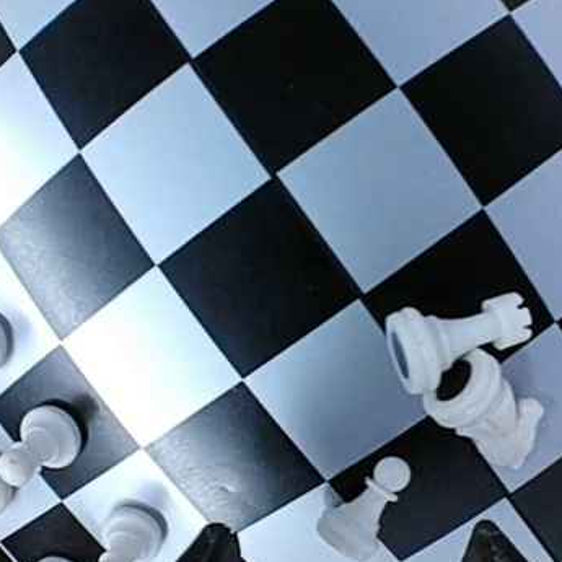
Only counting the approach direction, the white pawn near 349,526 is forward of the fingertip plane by 18 millimeters.
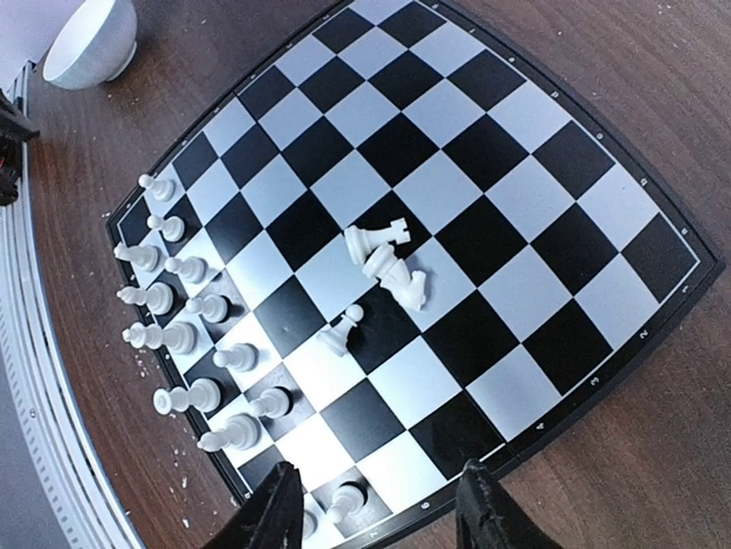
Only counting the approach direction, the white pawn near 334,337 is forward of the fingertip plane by 89 millimeters.
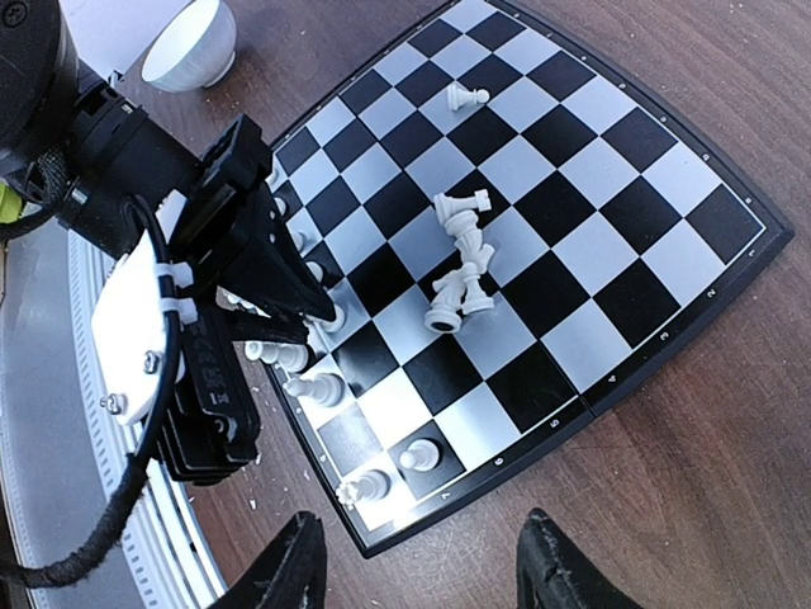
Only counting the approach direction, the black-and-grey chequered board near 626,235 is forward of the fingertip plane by 125 millimeters.
